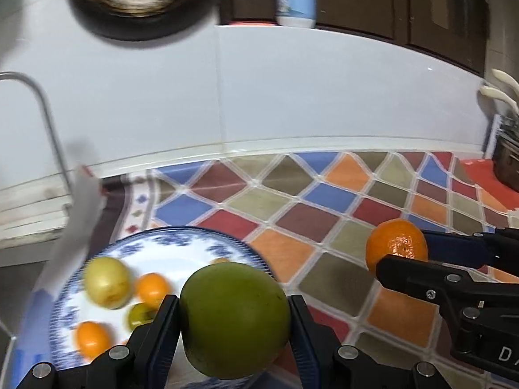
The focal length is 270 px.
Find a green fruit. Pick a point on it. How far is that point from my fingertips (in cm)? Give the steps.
Where the fingertips would meet: at (232, 303), depth ≈ 13.1 cm
Green fruit: at (234, 309), depth ≈ 9.6 cm
Forward = object depth - fingertip depth = 9.6 - 13.1 = -3.5 cm
Right of the fingertips ≈ 0.1 cm
Down from the fingertips ≈ -0.7 cm
Total distance = √(forward² + right² + down²) = √((-3.5)² + 0.1² + (-0.7)²) = 3.6 cm
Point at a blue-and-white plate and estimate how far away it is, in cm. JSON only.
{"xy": [170, 251], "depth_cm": 29.5}
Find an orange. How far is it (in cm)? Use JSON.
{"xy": [399, 237], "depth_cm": 14.0}
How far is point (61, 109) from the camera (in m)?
0.323
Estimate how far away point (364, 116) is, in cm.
41.5
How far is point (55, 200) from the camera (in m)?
0.392
